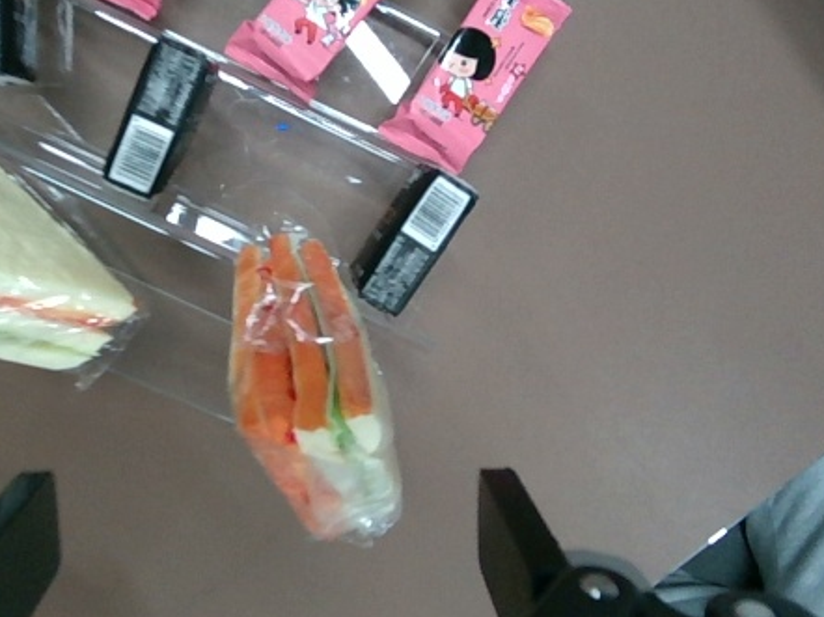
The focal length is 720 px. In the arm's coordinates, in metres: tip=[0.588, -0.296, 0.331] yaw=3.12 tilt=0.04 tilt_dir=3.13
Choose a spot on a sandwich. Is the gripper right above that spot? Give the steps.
Sandwich: at (314, 384)
Spot straight below the gripper: (281, 325)
Gap right in the picture ≈ 0.011 m
Gap up in the picture ≈ -0.016 m
Picture right, in the arm's axes = (cos(yaw), sin(yaw)) = (cos(3.12), sin(3.12)) = (-1.000, 0.022)
Picture up, in the arm's axes = (-sin(yaw), cos(yaw)) = (-0.022, -1.000)
Move = gap right · picture right + gap up · picture up = 0.011 · (-1.000, 0.022) + (-0.016) · (-0.022, -1.000) = (-0.011, 0.016) m
Target = tip + move = (0.588, -0.296) + (-0.011, 0.016) = (0.577, -0.280) m
Length of the move = √((-0.011)² + 0.016²) = 0.019 m
Lined up (within 0.02 m)? 0.019 < 0.02, so yes
